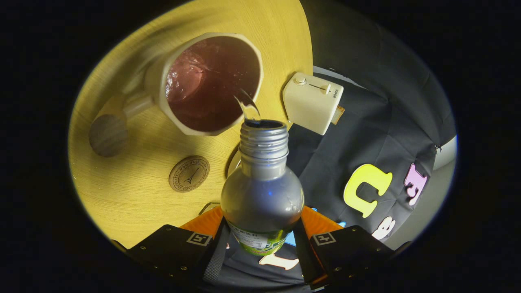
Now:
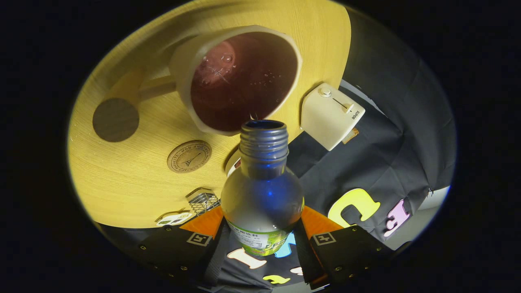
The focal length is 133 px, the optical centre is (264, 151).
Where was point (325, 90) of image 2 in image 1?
[300, 79]
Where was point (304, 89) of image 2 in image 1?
[280, 82]
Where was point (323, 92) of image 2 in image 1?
[299, 80]
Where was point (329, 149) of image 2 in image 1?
[323, 133]
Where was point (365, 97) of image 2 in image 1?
[341, 77]
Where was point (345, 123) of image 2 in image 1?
[328, 103]
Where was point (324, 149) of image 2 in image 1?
[318, 135]
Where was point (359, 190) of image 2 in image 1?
[366, 166]
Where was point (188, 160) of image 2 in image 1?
[189, 178]
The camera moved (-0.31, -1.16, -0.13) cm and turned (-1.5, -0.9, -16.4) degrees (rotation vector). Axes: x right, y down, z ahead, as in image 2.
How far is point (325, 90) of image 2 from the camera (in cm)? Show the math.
Match in image 1: (300, 79)
Lens distortion: too large to triangulate
Estimated depth ≈ 32.1 cm
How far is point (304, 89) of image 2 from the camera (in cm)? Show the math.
Match in image 1: (280, 82)
Lens distortion: too large to triangulate
Estimated depth ≈ 33.9 cm
